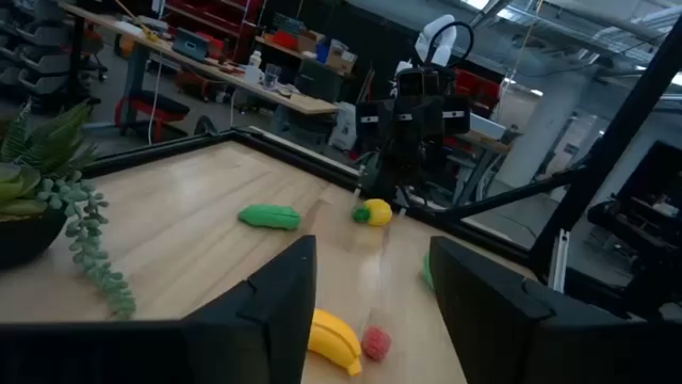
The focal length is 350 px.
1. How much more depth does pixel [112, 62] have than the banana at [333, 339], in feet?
10.9 ft
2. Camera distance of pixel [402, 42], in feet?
13.5 ft
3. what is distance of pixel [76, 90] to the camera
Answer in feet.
8.2 ft
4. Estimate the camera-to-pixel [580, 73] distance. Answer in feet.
14.8 ft
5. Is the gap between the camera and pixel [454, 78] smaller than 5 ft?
Yes
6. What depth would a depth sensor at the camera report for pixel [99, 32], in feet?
8.9 ft
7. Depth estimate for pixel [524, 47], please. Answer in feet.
14.8 ft
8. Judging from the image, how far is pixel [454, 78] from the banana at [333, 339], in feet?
1.7 ft
